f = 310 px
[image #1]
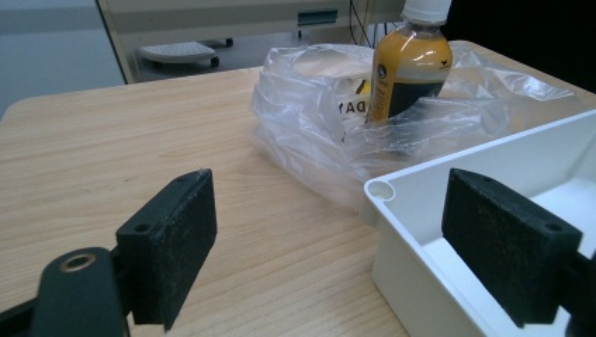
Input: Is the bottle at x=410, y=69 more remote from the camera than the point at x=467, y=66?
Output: No
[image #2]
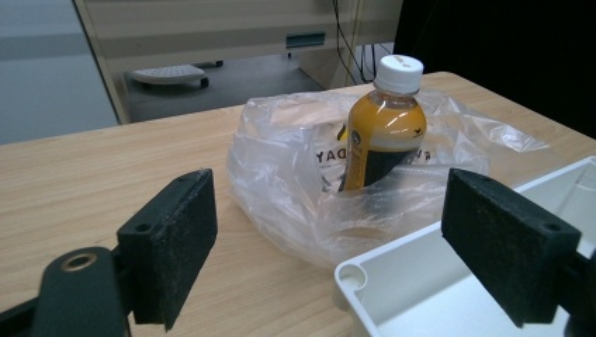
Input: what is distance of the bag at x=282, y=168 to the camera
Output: 251 mm
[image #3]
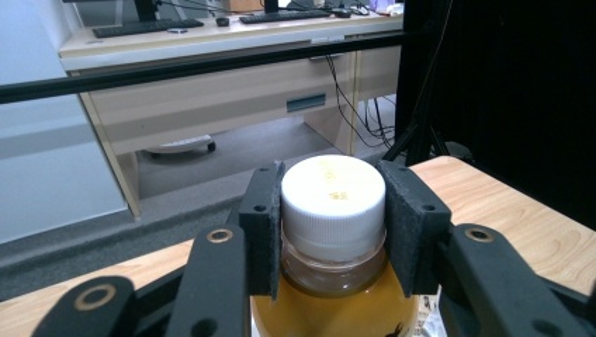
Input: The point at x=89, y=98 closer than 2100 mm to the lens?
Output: Yes
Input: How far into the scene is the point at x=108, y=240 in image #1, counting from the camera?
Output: 241 mm
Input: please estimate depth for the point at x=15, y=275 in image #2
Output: 251 mm
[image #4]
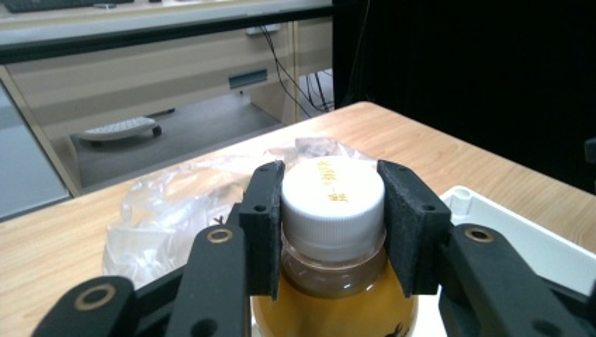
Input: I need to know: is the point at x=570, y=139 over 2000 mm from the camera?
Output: No
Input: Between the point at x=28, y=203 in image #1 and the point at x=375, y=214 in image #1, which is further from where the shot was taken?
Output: The point at x=28, y=203 in image #1
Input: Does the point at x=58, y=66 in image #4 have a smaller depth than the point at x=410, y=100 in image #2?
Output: No
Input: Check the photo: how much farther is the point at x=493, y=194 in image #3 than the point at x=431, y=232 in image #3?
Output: 435 mm
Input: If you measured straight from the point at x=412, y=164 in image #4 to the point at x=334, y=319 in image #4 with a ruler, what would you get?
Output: 449 mm
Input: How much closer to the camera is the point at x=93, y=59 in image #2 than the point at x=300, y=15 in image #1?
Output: 290 mm
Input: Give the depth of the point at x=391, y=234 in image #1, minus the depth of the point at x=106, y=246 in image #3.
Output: -1095 mm
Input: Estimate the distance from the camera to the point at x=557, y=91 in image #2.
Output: 1178 mm
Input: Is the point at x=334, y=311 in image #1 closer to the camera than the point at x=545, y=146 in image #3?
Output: Yes
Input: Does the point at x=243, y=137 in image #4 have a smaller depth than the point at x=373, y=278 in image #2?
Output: No
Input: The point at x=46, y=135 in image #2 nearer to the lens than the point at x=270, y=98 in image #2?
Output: No
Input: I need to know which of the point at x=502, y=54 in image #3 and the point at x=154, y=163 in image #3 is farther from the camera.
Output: The point at x=154, y=163 in image #3
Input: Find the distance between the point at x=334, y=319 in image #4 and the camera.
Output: 77 mm
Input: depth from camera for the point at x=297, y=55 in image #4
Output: 1642 mm
